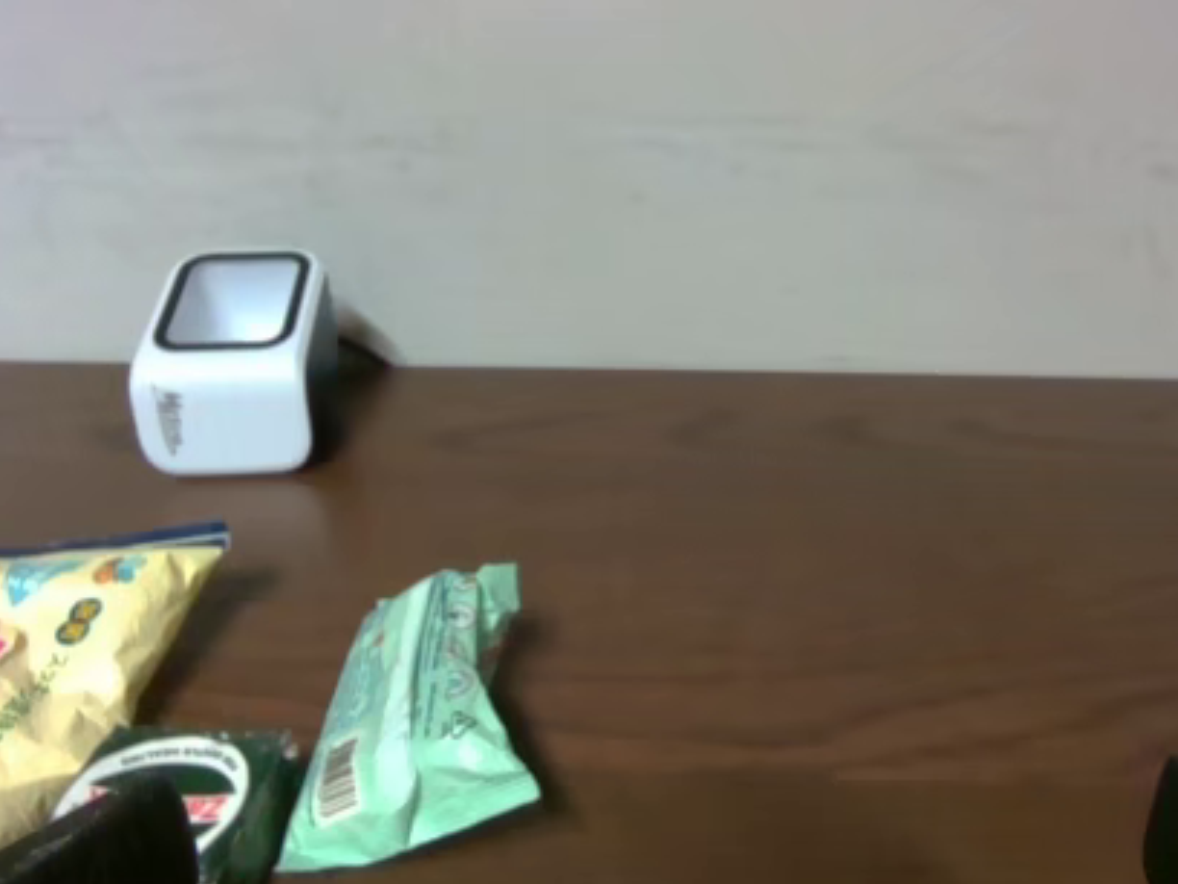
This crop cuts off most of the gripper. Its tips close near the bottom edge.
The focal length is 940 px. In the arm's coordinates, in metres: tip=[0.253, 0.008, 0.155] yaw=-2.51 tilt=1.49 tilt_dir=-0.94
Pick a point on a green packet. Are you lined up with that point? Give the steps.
Green packet: at (420, 775)
Going straight down, the gripper lands: below the image
Error right in the image ≈ -0.072 m
Error up in the image ≈ 0.139 m
Image right, in the arm's axes = (cos(yaw), sin(yaw)) = (cos(-2.51), sin(-2.51)) = (-0.807, -0.590)
Image up, in the arm's axes = (-sin(yaw), cos(yaw)) = (0.590, -0.807)
Move = error right * image right + error up * image up = -0.072 * (-0.807, -0.590) + 0.139 * (0.590, -0.807) = (0.140, -0.070) m
New position = tip + move = (0.253, 0.008) + (0.140, -0.070) = (0.393, -0.062) m
Length of the move = sqrt(0.140^2 + (-0.070)^2) = 0.157 m
Lined up (within 0.02 m)? 0.157 >= 0.02, so no
